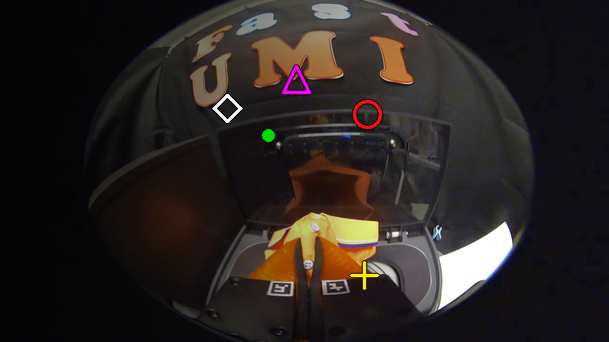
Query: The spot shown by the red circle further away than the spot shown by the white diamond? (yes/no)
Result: no
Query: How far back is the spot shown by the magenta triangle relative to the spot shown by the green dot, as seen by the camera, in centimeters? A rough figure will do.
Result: By about 27 cm.
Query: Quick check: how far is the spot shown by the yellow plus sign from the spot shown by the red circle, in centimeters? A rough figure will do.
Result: 21 cm
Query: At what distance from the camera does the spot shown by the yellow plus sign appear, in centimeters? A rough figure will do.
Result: Roughly 8 cm from the viewpoint.
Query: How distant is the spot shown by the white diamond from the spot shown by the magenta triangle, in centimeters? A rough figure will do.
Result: About 36 cm.
